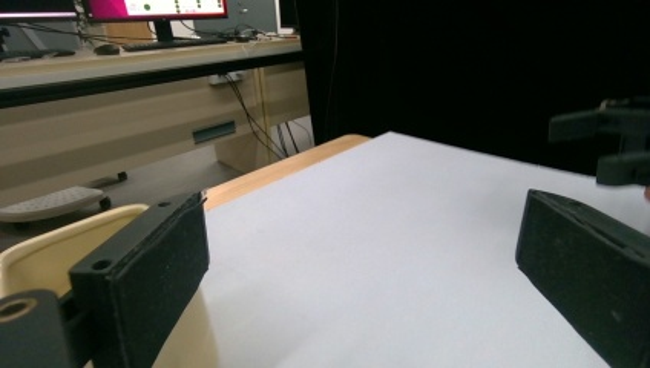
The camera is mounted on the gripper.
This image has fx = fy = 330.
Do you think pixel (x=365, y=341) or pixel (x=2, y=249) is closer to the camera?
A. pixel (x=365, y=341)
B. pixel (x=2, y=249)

A. pixel (x=365, y=341)

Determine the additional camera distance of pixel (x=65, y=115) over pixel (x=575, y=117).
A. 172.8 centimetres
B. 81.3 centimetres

B. 81.3 centimetres

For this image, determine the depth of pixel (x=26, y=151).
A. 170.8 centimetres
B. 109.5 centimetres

B. 109.5 centimetres

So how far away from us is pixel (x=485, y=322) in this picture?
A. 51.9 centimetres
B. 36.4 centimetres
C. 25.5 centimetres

C. 25.5 centimetres

